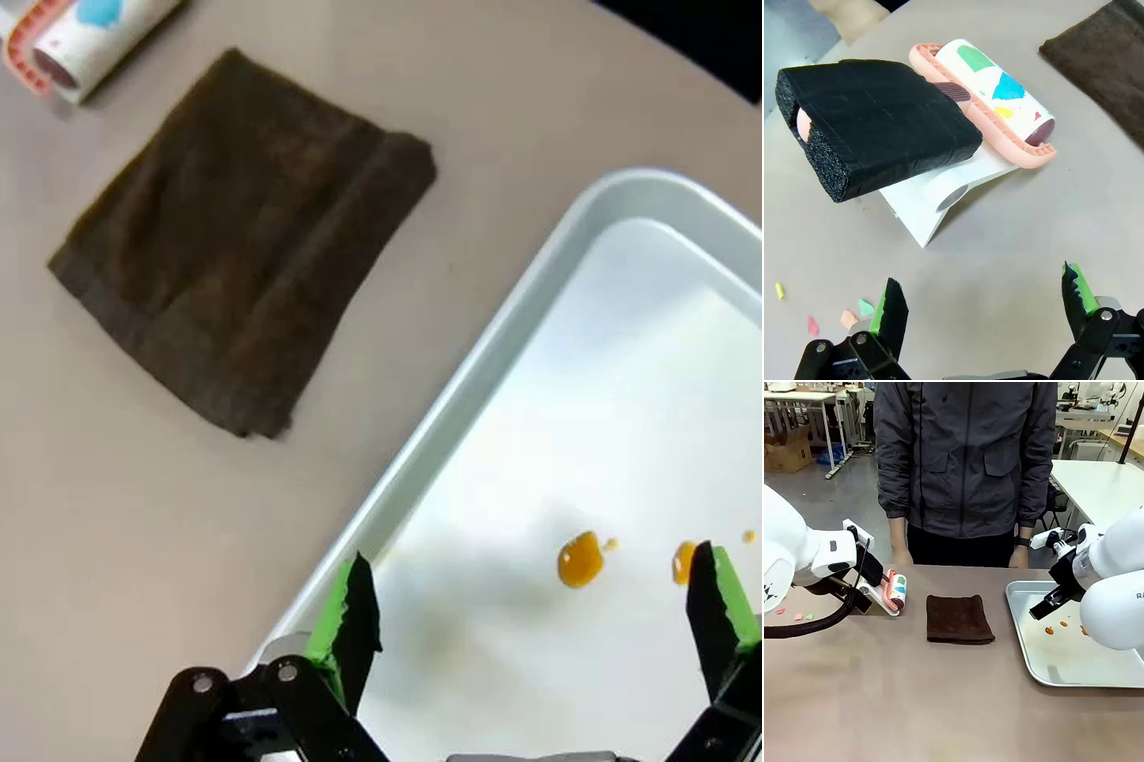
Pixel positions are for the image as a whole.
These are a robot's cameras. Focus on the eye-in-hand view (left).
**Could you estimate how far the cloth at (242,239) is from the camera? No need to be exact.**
That's 26 cm.

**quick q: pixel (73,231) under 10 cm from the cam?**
no

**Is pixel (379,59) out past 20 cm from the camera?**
yes

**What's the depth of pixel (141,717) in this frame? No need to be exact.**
Close to 23 cm.

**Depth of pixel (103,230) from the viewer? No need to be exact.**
Looks like 26 cm.

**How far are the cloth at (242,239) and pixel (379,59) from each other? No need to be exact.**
It comes to 13 cm.

